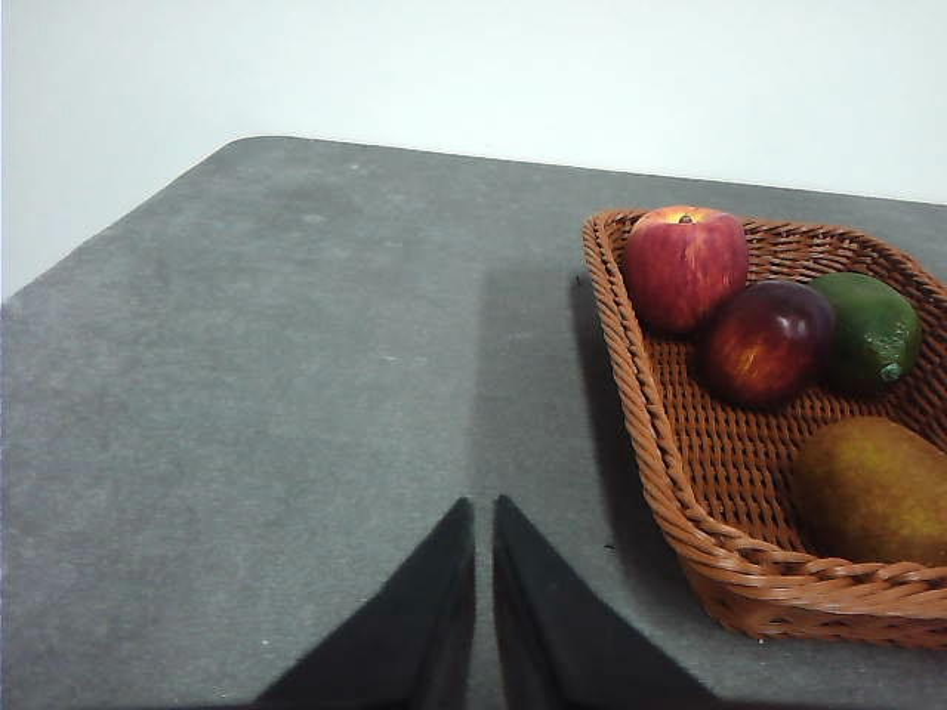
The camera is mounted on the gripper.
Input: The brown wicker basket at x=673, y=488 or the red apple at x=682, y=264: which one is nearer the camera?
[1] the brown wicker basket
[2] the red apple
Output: 1
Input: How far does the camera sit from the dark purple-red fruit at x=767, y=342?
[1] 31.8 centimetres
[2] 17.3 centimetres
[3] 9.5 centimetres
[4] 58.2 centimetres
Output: 1
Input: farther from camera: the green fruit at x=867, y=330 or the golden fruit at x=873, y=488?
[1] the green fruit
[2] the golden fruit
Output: 1
